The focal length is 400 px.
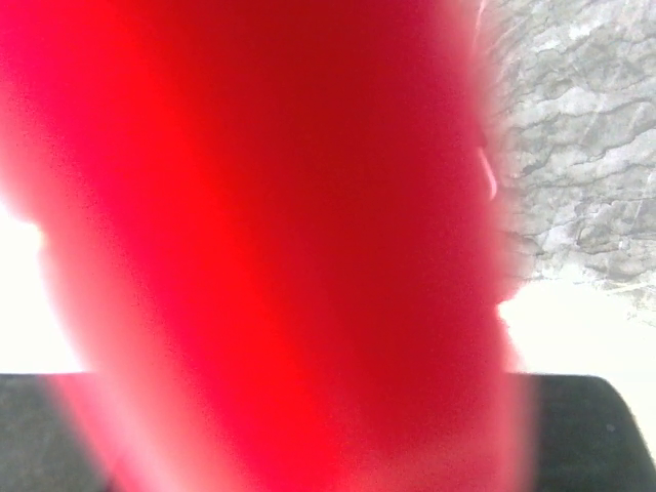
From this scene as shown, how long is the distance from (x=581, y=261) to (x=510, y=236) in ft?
0.10

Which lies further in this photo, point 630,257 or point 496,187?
point 496,187

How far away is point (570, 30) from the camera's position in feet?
0.53

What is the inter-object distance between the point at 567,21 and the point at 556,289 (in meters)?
0.11

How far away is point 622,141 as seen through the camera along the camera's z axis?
15.3 cm

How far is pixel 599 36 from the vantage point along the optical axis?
0.15 m

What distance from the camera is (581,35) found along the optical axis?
0.16 metres

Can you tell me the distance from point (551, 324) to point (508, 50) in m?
0.12

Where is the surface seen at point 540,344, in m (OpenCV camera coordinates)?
(0.095, 0.047, 0.185)

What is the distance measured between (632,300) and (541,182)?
2.33 inches

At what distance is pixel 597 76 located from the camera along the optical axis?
0.16m

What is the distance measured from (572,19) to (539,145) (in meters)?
0.05

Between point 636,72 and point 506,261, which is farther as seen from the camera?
point 506,261

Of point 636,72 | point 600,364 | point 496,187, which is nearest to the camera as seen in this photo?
point 636,72

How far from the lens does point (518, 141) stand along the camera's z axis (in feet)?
0.59

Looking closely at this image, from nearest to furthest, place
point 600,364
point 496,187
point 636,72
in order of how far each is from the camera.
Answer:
point 636,72, point 600,364, point 496,187

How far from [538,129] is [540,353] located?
0.10 meters

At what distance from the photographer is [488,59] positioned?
187 millimetres

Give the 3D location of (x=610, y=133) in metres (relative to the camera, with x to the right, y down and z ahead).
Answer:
(0.107, -0.043, 0.155)

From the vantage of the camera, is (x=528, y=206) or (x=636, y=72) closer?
(x=636, y=72)

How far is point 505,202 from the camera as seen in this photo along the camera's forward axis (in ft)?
0.62

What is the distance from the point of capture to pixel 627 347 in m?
0.16

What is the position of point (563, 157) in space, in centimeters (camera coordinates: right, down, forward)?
(9.6, -3.7, 16.8)
